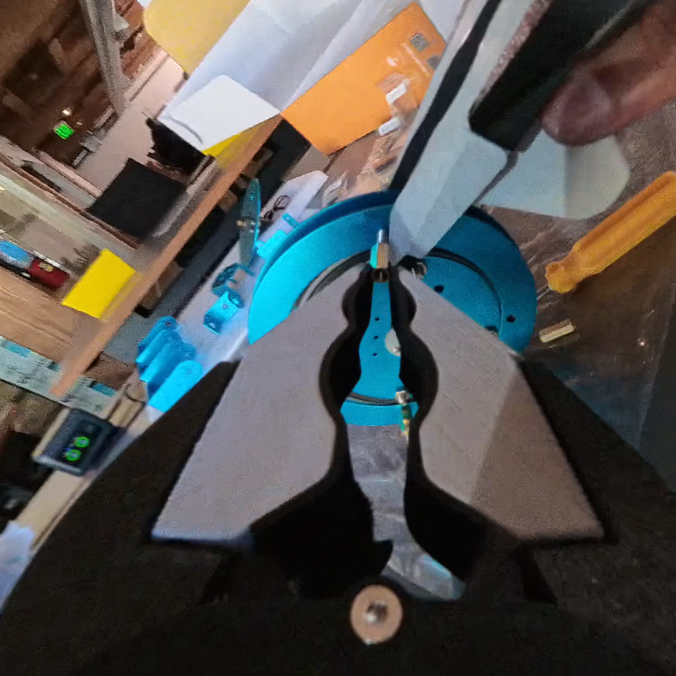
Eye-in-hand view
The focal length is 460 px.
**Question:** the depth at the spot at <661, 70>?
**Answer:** 4 inches

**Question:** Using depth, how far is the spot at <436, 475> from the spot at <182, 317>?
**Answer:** 28 inches

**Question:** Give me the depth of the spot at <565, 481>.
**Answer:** 3 inches

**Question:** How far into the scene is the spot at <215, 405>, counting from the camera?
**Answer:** 3 inches

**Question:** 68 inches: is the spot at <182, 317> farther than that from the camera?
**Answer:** no

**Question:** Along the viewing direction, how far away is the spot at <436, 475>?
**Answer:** 3 inches

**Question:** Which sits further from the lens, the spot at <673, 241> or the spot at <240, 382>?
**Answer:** the spot at <673, 241>

